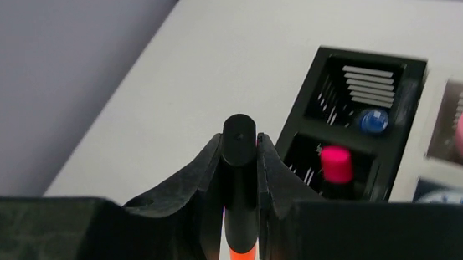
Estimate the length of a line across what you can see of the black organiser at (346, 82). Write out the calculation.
Actual span ≈ 10.8 cm
Opposite edges: (294, 102), (407, 137)
Span in pixels = √((407 − 294)² + (137 − 102)²) = 118 px
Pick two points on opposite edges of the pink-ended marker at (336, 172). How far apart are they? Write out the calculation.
Actual span ≈ 2.7 cm
Opposite edges: (323, 173), (353, 172)
Span in pixels = √((353 − 323)² + (173 − 172)²) = 30 px
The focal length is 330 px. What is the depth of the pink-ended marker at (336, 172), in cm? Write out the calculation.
Depth = focal length × actual span / span in pixels = 330 × 2.7 / 30 = 29.7 cm
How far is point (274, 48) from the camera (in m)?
0.56
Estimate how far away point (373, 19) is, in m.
0.51
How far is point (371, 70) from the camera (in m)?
0.33
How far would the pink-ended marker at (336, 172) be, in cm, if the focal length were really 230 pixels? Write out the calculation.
Depth = focal length × actual span / span in pixels = 230 × 2.7 / 30 = 20.7 cm
